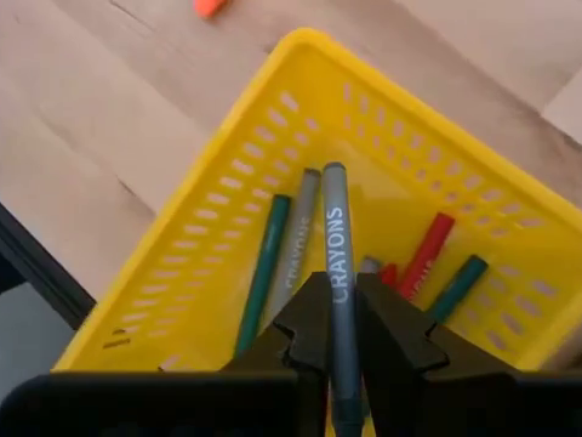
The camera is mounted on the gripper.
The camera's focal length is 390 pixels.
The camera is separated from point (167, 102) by 193 millimeters.
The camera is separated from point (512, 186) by 104 millimeters.
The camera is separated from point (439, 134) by 108 millimeters.
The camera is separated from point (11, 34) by 219 millimeters.
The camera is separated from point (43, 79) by 213 millimeters.
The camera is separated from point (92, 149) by 204 millimeters.
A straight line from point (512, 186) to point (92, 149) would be 192 millimeters long.
